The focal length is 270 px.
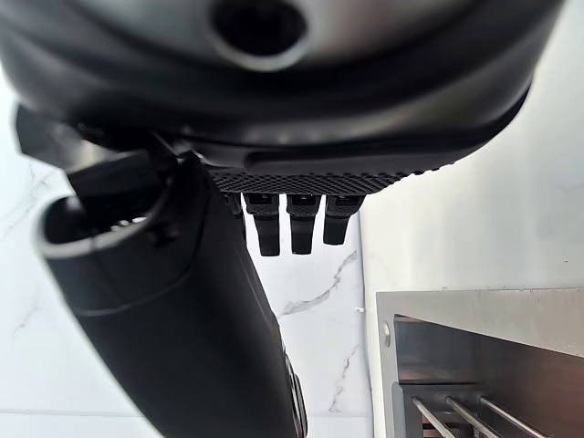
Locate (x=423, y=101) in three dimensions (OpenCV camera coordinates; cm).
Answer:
(2.4, -2.3, 5.1)

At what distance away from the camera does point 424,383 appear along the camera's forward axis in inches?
7.71

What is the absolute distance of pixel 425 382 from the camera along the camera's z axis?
7.70 inches

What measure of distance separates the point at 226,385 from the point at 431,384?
0.190 meters

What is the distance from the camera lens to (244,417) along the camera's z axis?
66 millimetres

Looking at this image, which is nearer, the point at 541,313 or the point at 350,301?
the point at 541,313

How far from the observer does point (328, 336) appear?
46.4 cm

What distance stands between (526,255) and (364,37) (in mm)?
156

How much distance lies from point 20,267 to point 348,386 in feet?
1.891

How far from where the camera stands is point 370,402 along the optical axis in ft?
1.441

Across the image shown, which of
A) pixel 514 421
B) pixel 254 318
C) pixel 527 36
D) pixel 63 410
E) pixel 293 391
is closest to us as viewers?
pixel 527 36

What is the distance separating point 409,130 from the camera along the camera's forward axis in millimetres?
56

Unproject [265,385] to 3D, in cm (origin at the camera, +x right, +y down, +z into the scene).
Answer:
(-0.6, 3.9, 6.9)

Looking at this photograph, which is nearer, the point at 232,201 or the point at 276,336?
the point at 276,336

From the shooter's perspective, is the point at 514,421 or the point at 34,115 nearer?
the point at 34,115

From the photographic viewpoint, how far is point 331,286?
47.5 cm

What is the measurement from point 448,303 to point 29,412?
0.636m

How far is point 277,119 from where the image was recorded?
0.171 feet

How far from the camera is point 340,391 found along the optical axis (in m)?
0.450

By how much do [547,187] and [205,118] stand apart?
0.523 feet

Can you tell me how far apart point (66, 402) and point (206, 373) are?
0.565 meters

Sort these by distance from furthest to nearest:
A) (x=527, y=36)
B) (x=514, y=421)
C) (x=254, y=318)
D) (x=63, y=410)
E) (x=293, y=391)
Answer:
(x=63, y=410), (x=514, y=421), (x=293, y=391), (x=254, y=318), (x=527, y=36)

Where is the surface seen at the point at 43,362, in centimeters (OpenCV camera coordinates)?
(-39.9, 21.6, 44.4)
